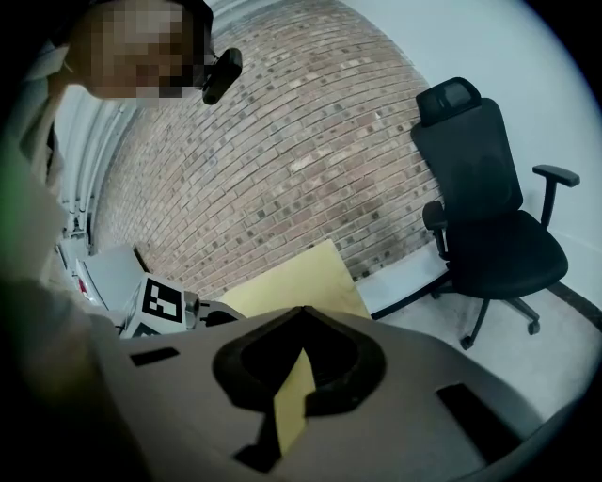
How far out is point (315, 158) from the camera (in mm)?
650

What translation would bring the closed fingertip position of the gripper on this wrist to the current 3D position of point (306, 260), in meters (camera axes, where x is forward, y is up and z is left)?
(0.386, -0.034, -0.020)

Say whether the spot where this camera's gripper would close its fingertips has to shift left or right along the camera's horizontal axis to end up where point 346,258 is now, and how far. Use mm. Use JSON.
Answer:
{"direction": "right", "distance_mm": 259}

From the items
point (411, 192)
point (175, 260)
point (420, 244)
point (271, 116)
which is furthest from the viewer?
point (175, 260)

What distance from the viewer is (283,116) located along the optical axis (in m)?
0.595

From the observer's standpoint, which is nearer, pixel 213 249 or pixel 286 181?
pixel 286 181

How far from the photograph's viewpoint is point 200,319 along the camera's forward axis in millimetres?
167

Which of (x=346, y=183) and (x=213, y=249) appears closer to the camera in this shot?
(x=346, y=183)

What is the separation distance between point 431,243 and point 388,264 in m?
0.312

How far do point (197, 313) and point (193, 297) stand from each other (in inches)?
1.14

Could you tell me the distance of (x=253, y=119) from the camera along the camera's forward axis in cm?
60.5

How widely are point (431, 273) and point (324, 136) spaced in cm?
102.1

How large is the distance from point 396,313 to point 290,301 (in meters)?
0.889

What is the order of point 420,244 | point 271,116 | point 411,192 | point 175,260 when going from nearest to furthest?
point 271,116, point 411,192, point 420,244, point 175,260

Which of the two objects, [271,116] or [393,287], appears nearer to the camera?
[271,116]

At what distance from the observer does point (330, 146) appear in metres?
0.627

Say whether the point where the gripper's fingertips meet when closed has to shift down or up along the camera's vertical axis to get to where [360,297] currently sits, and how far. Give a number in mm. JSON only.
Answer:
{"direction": "down", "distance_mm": 48}

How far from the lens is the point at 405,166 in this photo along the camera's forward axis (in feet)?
2.013

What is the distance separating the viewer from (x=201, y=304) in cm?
19.1

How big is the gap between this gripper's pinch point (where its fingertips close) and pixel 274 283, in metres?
0.370

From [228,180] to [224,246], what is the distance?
0.397 m

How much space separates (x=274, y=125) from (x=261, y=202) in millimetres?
412

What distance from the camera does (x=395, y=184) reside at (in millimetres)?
648

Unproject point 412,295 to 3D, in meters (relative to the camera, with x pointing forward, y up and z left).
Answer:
(0.737, -0.384, -0.708)

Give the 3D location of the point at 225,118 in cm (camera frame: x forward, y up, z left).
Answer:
(60.4, 66.4, 43.6)

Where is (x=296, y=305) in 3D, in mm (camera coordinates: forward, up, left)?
(279, -147, 12)

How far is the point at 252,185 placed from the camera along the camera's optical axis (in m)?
0.707
